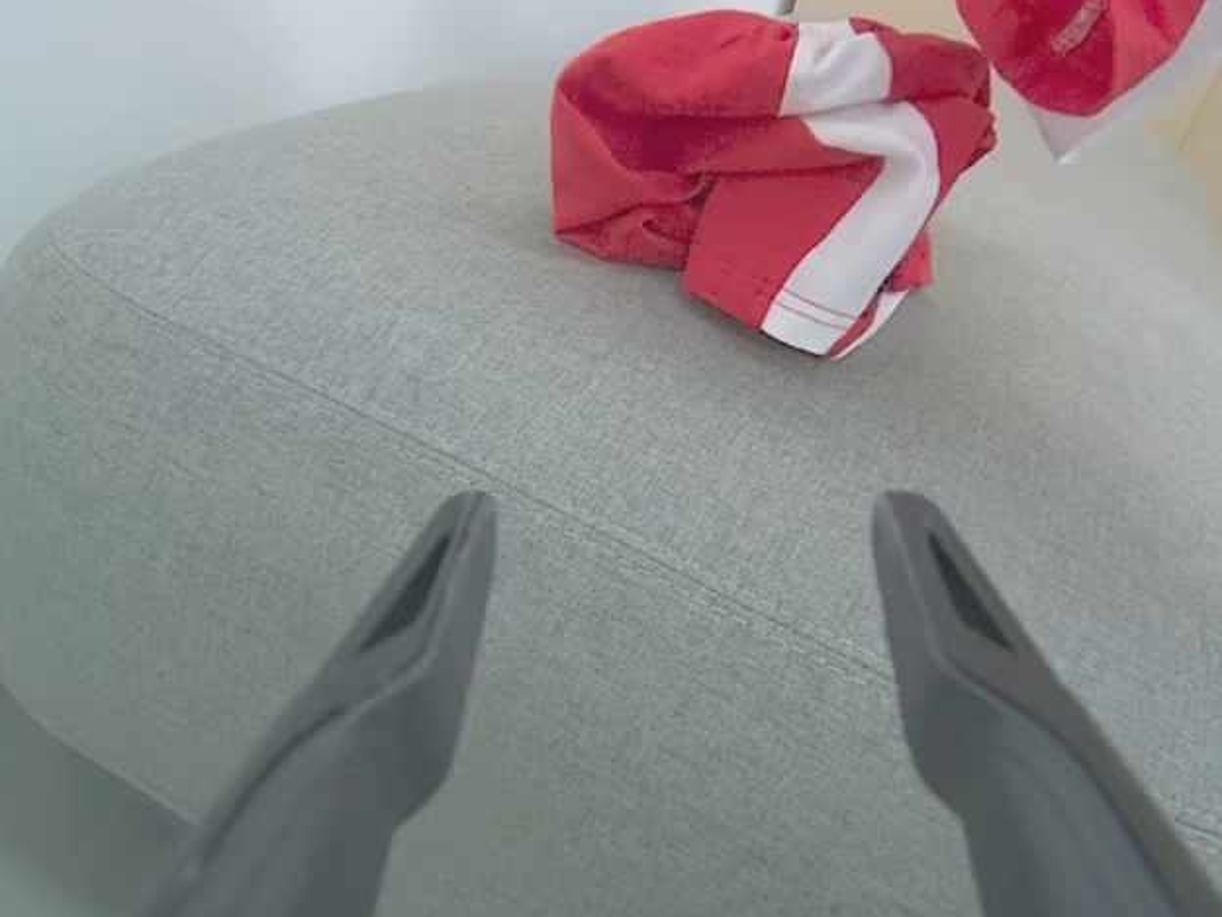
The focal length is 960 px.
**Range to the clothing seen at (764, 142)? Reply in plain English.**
In camera coordinates, the clothing seen at (764, 142) has a depth of 343 mm.

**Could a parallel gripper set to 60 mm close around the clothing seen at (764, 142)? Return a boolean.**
false

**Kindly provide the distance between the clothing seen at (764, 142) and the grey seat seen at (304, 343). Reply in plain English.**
The distance of the clothing seen at (764, 142) from the grey seat seen at (304, 343) is about 174 mm.

